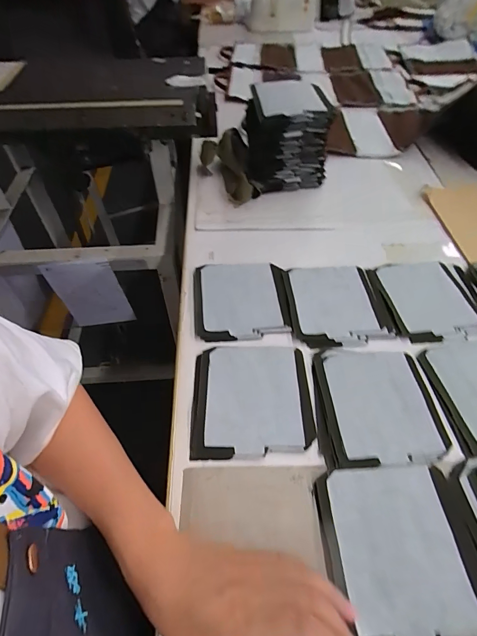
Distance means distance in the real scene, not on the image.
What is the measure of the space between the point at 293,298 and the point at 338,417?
0.603ft

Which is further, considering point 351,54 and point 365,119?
point 351,54

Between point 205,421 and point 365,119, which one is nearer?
point 205,421

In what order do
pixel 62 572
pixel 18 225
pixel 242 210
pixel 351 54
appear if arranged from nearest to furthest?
pixel 62 572, pixel 242 210, pixel 18 225, pixel 351 54

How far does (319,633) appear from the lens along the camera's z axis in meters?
0.241

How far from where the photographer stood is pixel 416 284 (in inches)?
20.80

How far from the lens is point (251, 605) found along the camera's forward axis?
249 mm

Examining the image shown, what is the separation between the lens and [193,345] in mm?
456

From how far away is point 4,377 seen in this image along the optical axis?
220mm

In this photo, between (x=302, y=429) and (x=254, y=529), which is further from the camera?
(x=302, y=429)

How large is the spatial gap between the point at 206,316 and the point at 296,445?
0.669 ft

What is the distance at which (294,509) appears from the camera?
1.121 feet

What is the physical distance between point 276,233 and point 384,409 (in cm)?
34.2

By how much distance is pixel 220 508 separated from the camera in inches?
13.30

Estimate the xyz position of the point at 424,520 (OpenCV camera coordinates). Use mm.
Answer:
(178, 193, 334)

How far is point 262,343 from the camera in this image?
1.524 ft

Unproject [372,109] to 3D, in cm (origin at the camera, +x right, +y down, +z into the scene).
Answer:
(35.9, -55.9, 93.5)

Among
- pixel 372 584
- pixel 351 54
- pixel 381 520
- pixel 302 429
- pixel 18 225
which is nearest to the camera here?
pixel 372 584

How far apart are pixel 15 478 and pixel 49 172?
87.6 cm

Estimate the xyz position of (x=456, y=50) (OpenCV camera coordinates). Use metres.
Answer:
(0.735, -0.902, 1.180)

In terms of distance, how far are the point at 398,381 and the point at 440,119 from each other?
639 mm

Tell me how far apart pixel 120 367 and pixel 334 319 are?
0.806 m

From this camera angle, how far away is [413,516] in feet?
1.102
